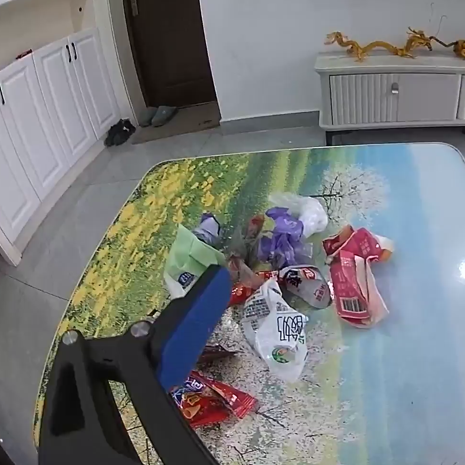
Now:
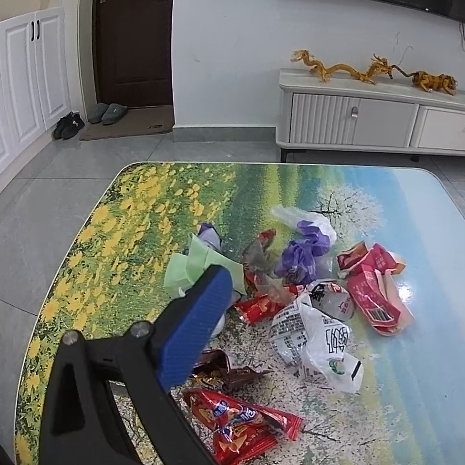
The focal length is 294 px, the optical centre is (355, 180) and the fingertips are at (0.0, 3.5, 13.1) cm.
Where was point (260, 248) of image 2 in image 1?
[240, 235]
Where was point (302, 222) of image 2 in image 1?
[275, 210]
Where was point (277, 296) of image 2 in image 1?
[248, 281]
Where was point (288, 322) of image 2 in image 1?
[255, 307]
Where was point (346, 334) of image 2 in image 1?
[303, 323]
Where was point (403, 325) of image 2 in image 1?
[377, 317]
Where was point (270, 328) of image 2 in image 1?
[242, 311]
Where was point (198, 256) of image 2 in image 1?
[184, 243]
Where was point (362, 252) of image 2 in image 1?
[347, 236]
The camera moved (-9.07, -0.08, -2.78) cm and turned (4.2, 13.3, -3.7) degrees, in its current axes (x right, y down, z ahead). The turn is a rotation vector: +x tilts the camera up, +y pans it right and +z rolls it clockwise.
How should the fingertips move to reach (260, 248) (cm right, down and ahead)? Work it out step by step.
In image 1: (240, 235)
Lens distortion: small
Corrected for the turn = (240, 235) rotated by (-4.2, -13.3, 3.7) degrees = (144, 256)
Shift in x = 144 - 260 = -116 px
Pixels from centre = 144 - 355 = -211 px
Depth = (focal length · move right - pixels from centre · move ahead) / shift = (294 · (-9.07) - (-211) · (-2.78)) / (-116) = (-2666.58 - 586.58) / (-116) = -3253.16 / (-116) = 28.0 cm
Right of the camera ≈ -9.7 cm
Down from the camera ≈ 6.9 cm
Offset = (right, down, depth) - fingertips = (-9.7, 6.9, 28.0) - (0.0, 3.5, 13.1) = (-9.7, 3.4, 14.9) cm
If I closed now, would that point be between the fingertips? no
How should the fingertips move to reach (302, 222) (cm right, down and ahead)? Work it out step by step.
In image 1: (275, 210)
Lens distortion: small
Corrected for the turn = (275, 210) rotated by (-4.2, -13.3, 3.7) degrees = (191, 228)
Shift in x = 191 - 302 = -111 px
Pixels from centre = 191 - 355 = -164 px
Depth = (focal length · move right - pixels from centre · move ahead) / shift = (294 · (-9.07) - (-164) · (-2.78)) / (-111) = (-2666.58 - 455.92) / (-111) = -3122.5 / (-111) = 28.1 cm
Right of the camera = (x - centre x) · depth / focal length = (302 - 355) · 28.1 / 294 = -5.1 cm
Down from the camera = (y - centre y) · depth / focal length = (222 - 180) · 28.1 / 294 = 4.0 cm
Offset = (right, down, depth) - fingertips = (-5.1, 4.0, 28.1) - (0.0, 3.5, 13.1) = (-5.1, 0.5, 15.0) cm
If I closed now, would that point be between the fingertips? no
